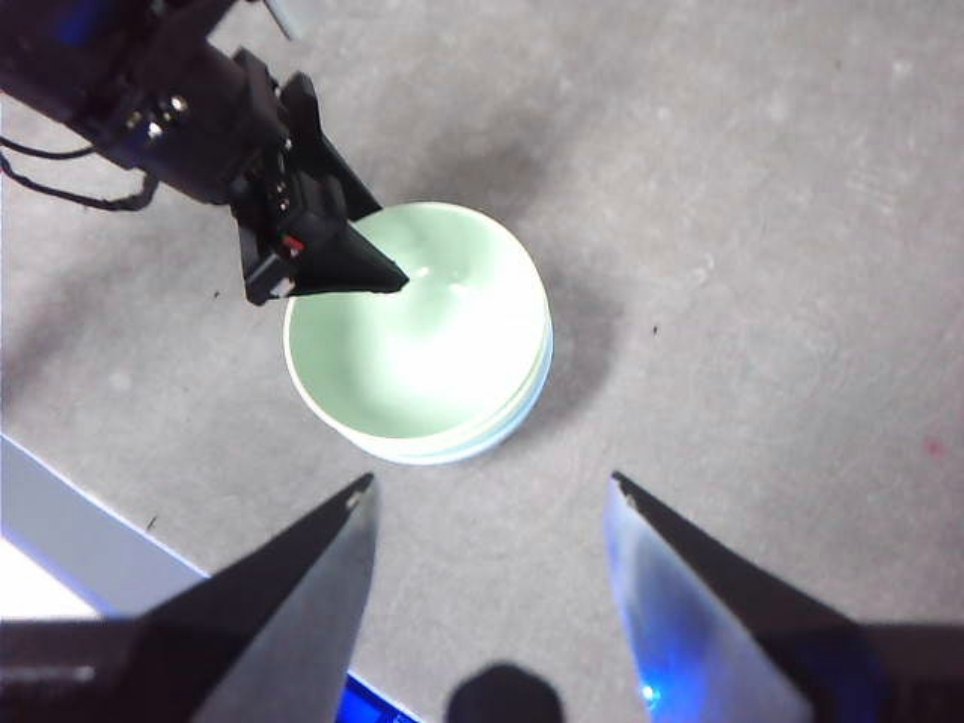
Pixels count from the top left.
Q1. Does the end effector need a leftward or rightward shift to align with the pale green bowl seen at (407, 369)?
A1. Left.

Q2. Project the fingertip-to-pale green bowl seen at (407, 369) vector onto the approach axis: how long is it?
A2. About 257 mm.

